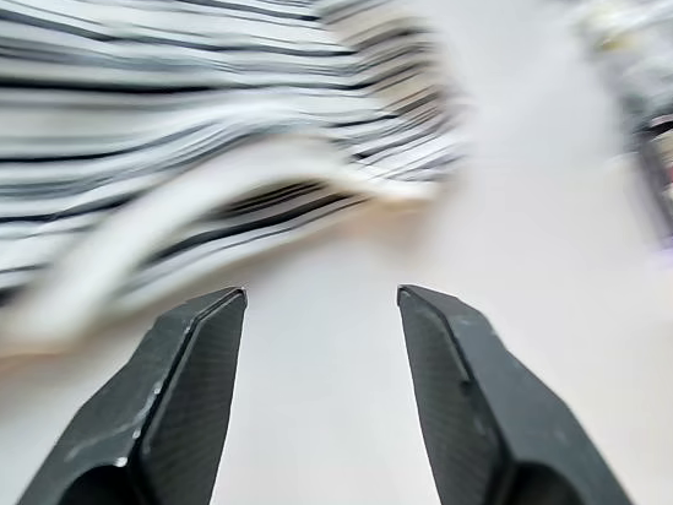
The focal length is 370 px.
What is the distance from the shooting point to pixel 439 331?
7.0 centimetres

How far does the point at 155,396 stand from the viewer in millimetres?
55

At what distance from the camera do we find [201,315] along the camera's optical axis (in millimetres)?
73

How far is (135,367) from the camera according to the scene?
0.200 ft

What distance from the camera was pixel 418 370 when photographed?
81 mm

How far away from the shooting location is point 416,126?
237 mm

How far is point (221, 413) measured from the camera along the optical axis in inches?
3.13

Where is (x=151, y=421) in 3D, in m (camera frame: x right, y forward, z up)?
(-0.027, 0.053, -0.025)

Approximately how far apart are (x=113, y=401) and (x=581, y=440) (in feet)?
0.232

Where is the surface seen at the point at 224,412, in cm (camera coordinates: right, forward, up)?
(-2.6, 8.3, -3.7)

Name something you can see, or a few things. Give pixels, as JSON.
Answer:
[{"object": "collar", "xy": [169, 215]}]

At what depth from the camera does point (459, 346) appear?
0.211 feet
